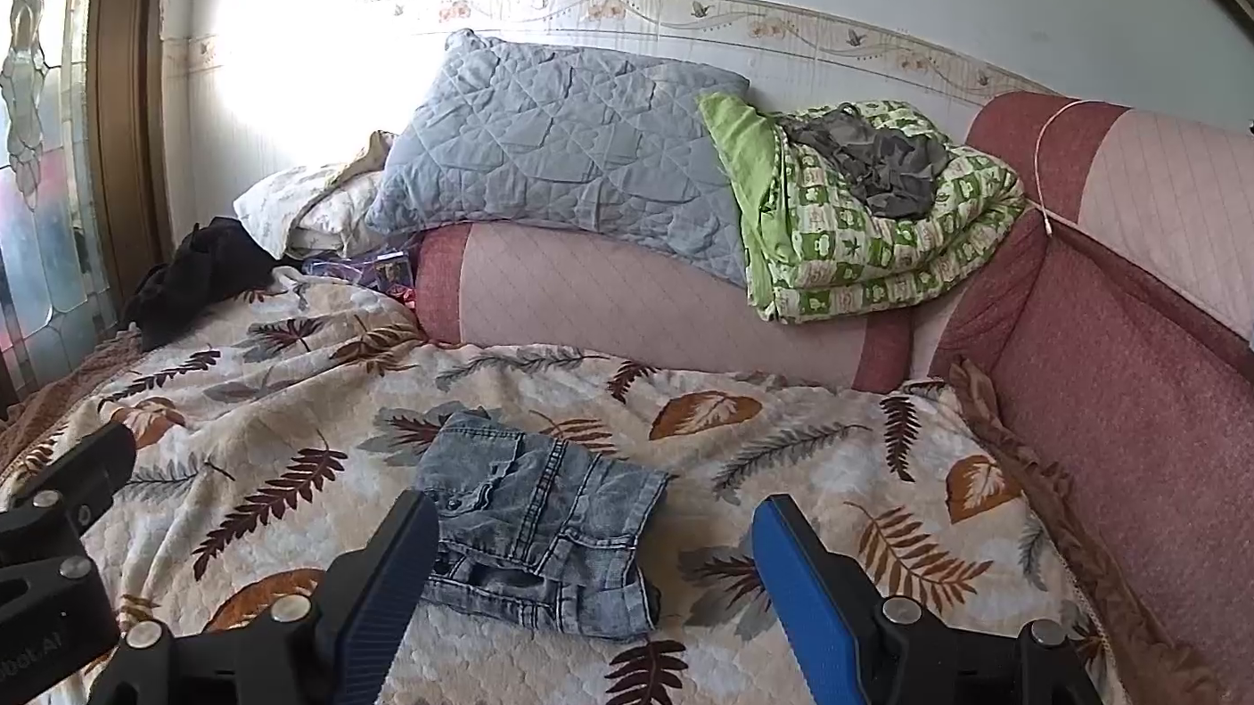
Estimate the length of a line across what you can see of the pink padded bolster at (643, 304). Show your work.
Actual size: about 16.1 cm
Opposite edges: (637, 360), (650, 251)
Size in pixels = sqrt((650 - 637)^2 + (360 - 251)^2) = 110 px
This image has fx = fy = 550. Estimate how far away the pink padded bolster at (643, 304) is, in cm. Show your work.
Depth = focal length * actual size / size in pixels = 550 * 16.1 / 110 = 80.5 cm
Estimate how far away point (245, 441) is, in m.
0.487
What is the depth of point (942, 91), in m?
0.817
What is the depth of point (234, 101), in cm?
101.0
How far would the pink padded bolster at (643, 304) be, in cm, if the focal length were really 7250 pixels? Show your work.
Depth = focal length * actual size / size in pixels = 7250 * 16.1 / 110 = 1061.1 cm
